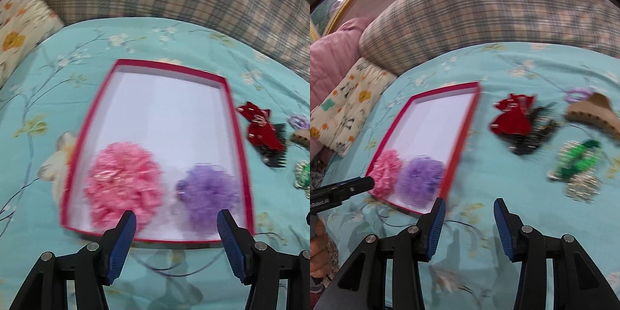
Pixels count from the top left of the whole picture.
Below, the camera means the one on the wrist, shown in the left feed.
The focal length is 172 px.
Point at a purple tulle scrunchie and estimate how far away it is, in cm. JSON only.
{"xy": [208, 196], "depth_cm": 19.1}
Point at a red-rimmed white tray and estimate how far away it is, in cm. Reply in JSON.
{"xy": [232, 110], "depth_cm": 27.2}
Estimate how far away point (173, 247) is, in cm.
17.3
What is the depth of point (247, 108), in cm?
27.9
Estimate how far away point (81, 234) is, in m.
0.160
